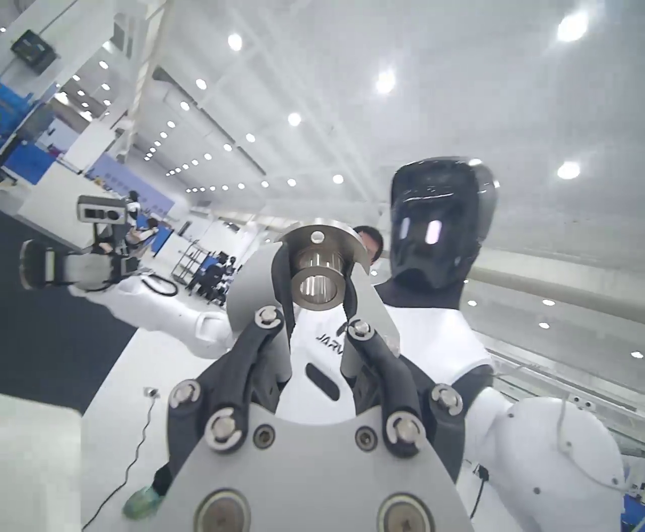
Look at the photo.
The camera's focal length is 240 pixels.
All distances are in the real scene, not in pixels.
Report the point-to-point distance between pixel (x=55, y=143) and pixel (x=352, y=187).
=> 828cm
In this picture, how far from the camera is pixel (x=508, y=228)?
=> 605cm
What depth does the camera see pixel (x=115, y=295) at?
=> 46cm
Tell me how far into the scene pixel (x=352, y=187) sits, measured from the camera.
=> 749cm
Need depth of pixel (x=55, y=143) from the camera.
=> 574cm
How do pixel (x=372, y=25) and pixel (x=189, y=277) compare, which is closer to the camera?
=> pixel (x=372, y=25)
In the actual world, pixel (x=115, y=295) is how far from pixel (x=372, y=25)?
=> 593cm
